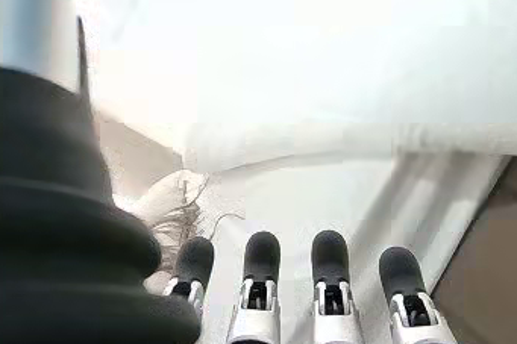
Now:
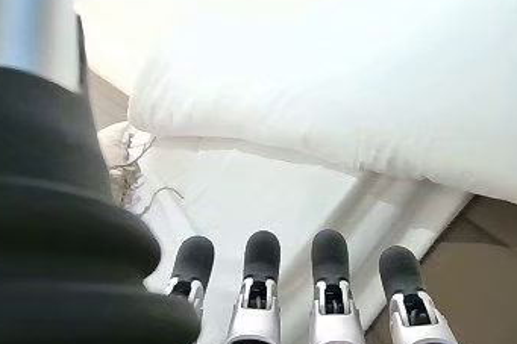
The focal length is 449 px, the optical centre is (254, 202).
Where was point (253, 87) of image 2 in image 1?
[294, 106]
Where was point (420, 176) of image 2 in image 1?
[451, 148]
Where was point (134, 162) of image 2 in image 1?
[192, 203]
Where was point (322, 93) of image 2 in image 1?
[353, 96]
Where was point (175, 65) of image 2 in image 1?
[222, 106]
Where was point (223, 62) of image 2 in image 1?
[264, 93]
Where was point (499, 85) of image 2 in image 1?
[503, 57]
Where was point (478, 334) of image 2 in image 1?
out of view
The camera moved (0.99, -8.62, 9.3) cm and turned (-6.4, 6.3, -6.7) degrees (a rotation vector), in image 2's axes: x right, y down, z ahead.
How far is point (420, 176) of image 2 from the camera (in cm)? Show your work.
In image 1: (451, 148)
Lens distortion: small
Corrected for the turn = (451, 148) rotated by (6.4, -6.3, 6.7) degrees = (405, 120)
Shift in y = 120 − 176 = -56 px
Pixels from centre = 120 − 202 = -82 px
Depth = (focal length × move down − pixels from centre × move ahead) ÷ shift = (449 × (-8.62) − (-82) × 9.3) ÷ (-56) = (-3870.38 − (-762.6)) ÷ (-56) = -3107.78 ÷ (-56) = 55.5 cm
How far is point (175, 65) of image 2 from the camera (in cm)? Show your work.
In image 1: (222, 106)
Lens distortion: small
Corrected for the turn = (222, 106) rotated by (6.4, -6.3, 6.7) degrees = (185, 44)
Shift in y = 44 − 65 = -21 px
Pixels from centre = 44 − 202 = -158 px
Depth = (focal length × move down − pixels from centre × move ahead) ÷ shift = (449 × (-8.62) − (-158) × 9.3) ÷ (-21) = (-3870.38 − (-1469.4)) ÷ (-21) = -2400.98 ÷ (-21) = 114.3 cm
